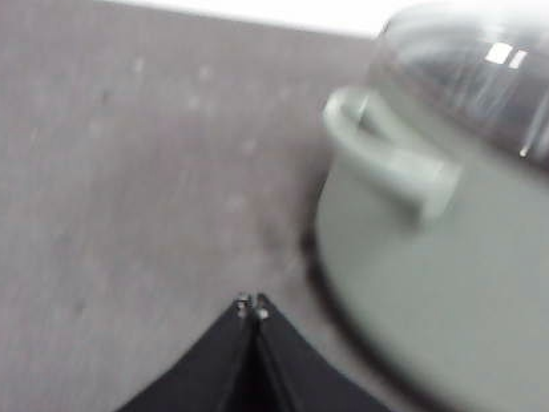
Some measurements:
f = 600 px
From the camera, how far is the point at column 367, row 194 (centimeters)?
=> about 28.8 centimeters
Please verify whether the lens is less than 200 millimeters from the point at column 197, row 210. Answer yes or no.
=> no
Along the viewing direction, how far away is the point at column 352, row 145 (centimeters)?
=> about 24.9 centimeters
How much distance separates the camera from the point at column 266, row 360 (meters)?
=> about 0.103 meters
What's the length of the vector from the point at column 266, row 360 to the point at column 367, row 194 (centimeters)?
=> about 19.3 centimeters
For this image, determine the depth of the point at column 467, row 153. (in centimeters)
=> about 24.1 centimeters
